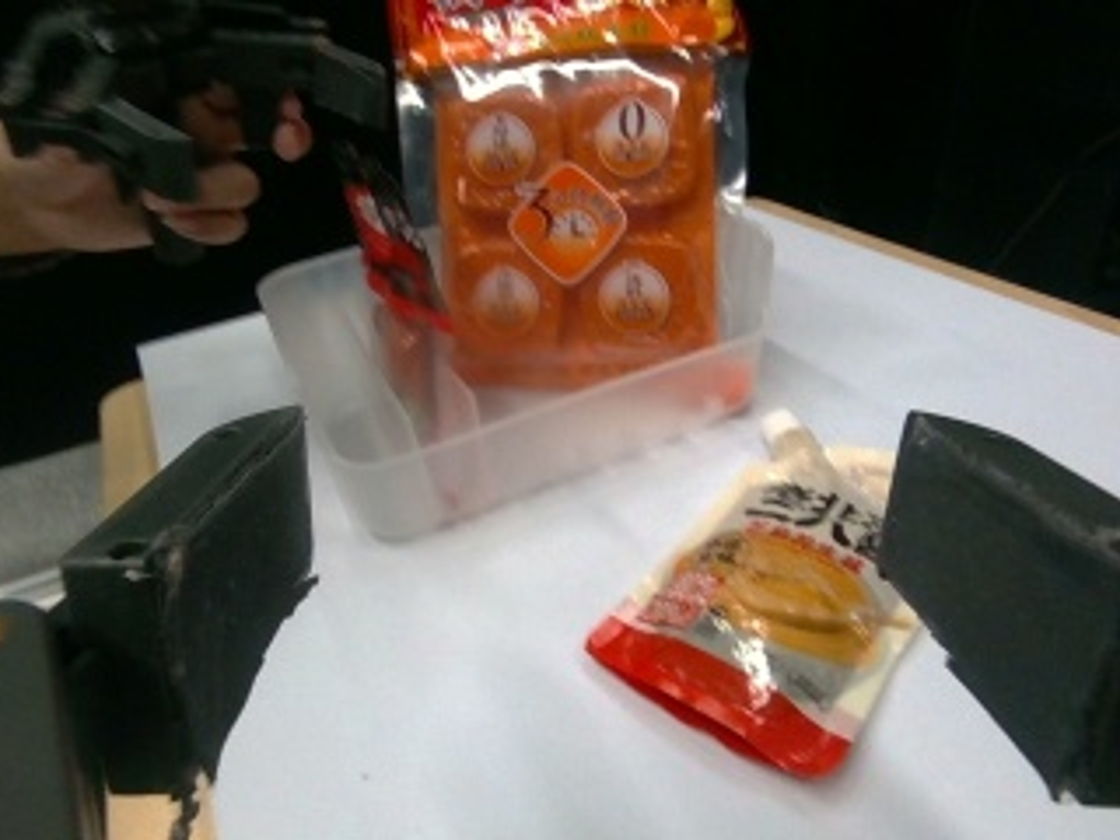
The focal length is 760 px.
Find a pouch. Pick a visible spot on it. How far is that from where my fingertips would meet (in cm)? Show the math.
Where the fingertips would meet: at (580, 463), depth ≈ 11.2 cm
Pouch: at (778, 614), depth ≈ 26.6 cm
Ahead = object depth - fingertip depth = 26.6 - 11.2 = 15.4 cm
Right of the fingertips ≈ 8.2 cm
Down from the fingertips ≈ 6.2 cm
Total distance = √(ahead² + right² + down²) = √(15.4² + 8.2² + 6.2²) = 18.5 cm
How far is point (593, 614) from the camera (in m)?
0.301
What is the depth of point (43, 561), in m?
1.386
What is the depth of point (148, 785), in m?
0.062
